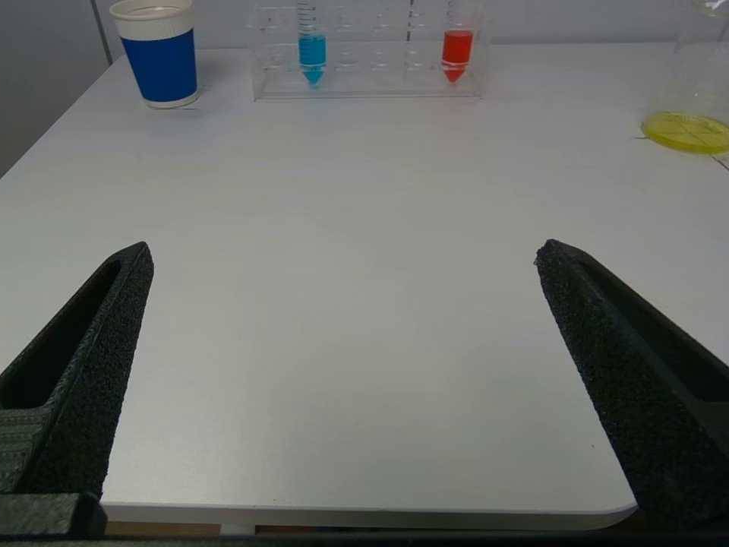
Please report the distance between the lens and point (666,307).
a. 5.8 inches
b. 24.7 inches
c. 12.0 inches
c.
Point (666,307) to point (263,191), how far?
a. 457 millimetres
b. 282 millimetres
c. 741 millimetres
b.
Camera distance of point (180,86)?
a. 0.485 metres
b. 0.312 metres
a.
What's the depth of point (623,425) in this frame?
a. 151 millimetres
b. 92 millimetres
b.
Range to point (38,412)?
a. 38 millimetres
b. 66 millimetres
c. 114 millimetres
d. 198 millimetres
b.
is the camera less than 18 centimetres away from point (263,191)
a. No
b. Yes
a.
